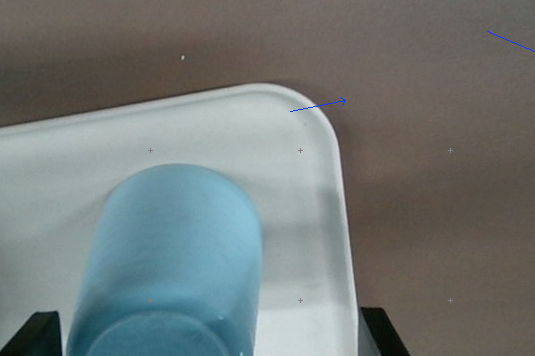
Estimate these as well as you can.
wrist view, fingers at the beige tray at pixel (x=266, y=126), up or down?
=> Up.
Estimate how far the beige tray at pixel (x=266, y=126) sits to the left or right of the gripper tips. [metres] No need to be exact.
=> Right by 0.02m.
